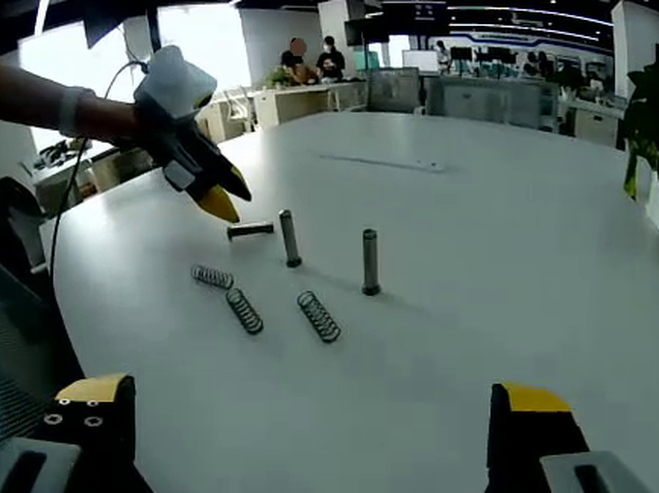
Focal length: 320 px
The spot at <387, 197> — depth?
A. 30.5 in
B. 52.1 in
C. 17.8 in
D. 10.4 in
Answer:
C. 17.8 in
Tell which is farther away: the spot at <387, 293> or the spot at <210, 64>.
A. the spot at <387, 293>
B. the spot at <210, 64>
Answer:
B. the spot at <210, 64>
Say the depth of the spot at <286, 150>.
A. 62.7 in
B. 13.2 in
C. 28.8 in
D. 6.1 in
Answer:
C. 28.8 in
From where the camera is, is the spot at <283, 285> the more distant one compared to the spot at <357, 175>?
A. No
B. Yes
Answer:
A. No
Range to the spot at <134, 332>?
A. 14.1 in
B. 9.9 in
C. 20.0 in
D. 7.0 in
Answer:
B. 9.9 in
What is the Euclidean distance between the spot at <286, 150> and the spot at <387, 197>?
A. 22.4 in
B. 14.5 in
C. 53.1 in
D. 34.5 in
Answer:
B. 14.5 in
How much is the distance from the spot at <283, 285> to the spot at <134, 332>?
A. 10.3 in
B. 5.9 in
Answer:
B. 5.9 in
